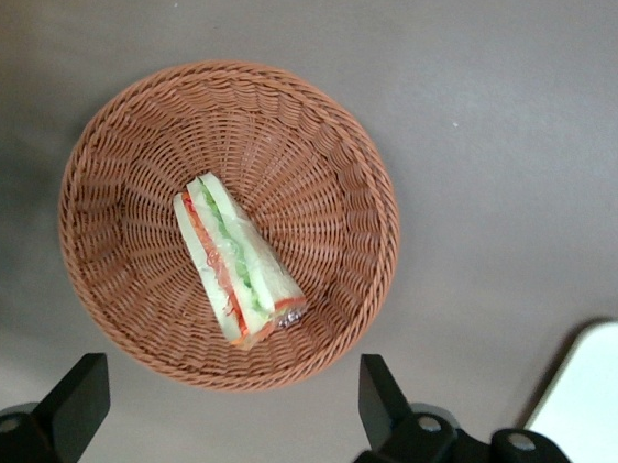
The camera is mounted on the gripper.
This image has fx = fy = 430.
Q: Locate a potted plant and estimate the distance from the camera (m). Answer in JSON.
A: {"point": null, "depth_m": null}
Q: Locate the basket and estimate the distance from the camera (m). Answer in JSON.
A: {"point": [354, 163], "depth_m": 0.345}
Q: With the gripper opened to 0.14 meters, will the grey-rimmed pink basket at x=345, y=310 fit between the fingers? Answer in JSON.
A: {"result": null}
